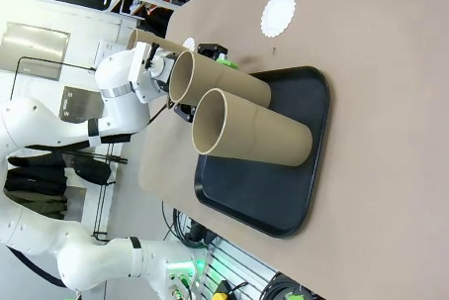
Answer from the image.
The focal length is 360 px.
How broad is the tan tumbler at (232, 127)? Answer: 72 mm
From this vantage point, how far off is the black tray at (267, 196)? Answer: 570 mm
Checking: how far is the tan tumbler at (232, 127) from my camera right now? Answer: 414 mm
